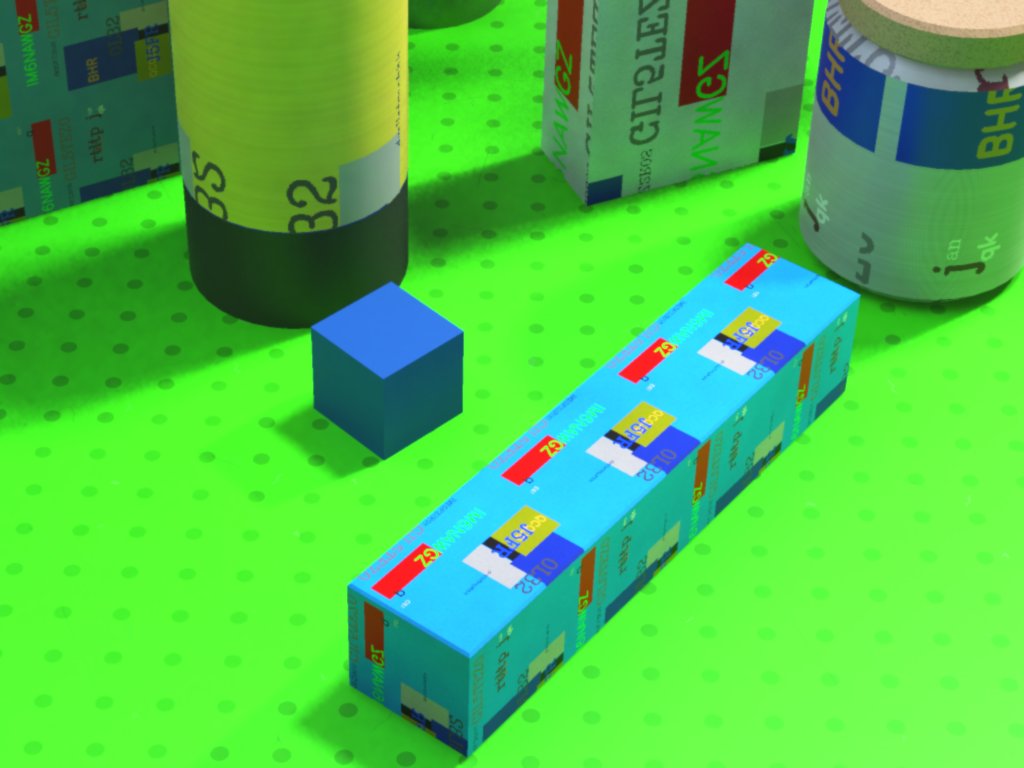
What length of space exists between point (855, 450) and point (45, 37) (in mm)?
303

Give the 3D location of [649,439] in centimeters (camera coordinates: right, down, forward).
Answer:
(4.0, 1.6, 70.0)

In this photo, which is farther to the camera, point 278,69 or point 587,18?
point 587,18

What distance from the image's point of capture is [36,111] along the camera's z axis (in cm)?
81.6

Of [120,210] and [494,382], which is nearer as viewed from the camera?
[494,382]

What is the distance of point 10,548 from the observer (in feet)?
2.355

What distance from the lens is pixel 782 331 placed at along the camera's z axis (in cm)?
73.9

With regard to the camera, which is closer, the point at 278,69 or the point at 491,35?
the point at 278,69

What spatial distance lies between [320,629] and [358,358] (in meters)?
0.090

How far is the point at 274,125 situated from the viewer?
0.746 m

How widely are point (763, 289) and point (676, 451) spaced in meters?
0.083

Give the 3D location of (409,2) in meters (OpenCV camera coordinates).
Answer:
(-0.040, -0.150, 0.935)

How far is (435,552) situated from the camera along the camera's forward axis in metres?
0.662

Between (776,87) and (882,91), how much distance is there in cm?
9.7

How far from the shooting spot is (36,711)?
669mm

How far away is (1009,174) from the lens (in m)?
0.783

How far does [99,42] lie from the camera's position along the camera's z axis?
81.2 cm

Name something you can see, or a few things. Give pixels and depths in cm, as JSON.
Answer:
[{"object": "box", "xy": [596, 498], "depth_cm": 68.0}]
